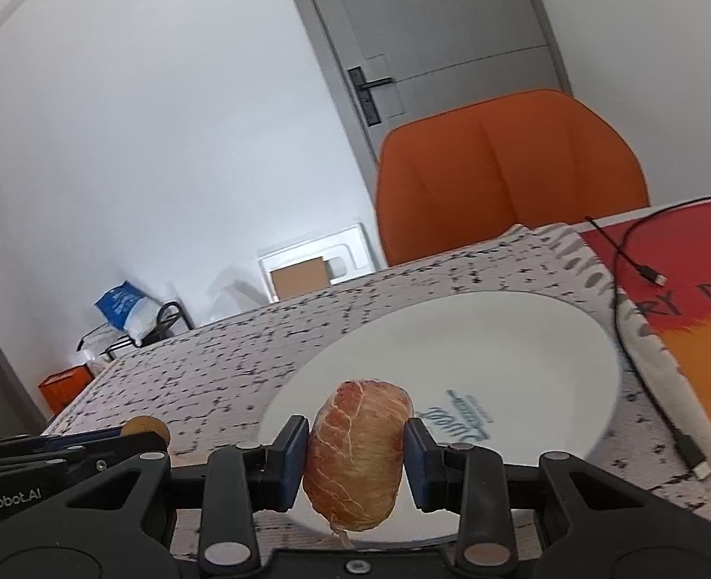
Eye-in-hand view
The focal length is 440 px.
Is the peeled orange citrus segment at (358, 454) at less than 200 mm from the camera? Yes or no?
yes
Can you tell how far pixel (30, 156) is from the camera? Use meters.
1.771 m
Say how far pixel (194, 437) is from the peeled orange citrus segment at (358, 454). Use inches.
10.3 in
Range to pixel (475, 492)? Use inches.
2.9 in
